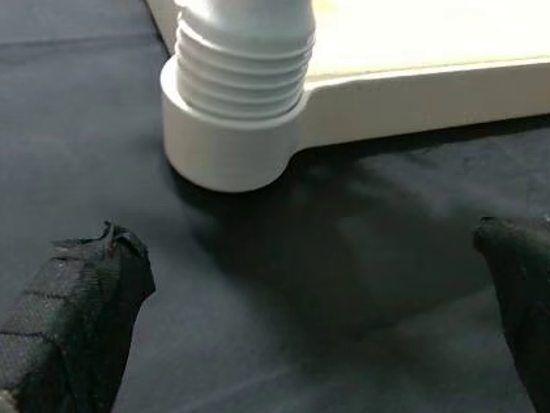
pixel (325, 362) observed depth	0.17 m.
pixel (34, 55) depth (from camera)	0.26 m.
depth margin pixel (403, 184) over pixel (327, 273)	0.04 m.
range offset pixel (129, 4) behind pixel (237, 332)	0.13 m.
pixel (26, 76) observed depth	0.25 m.
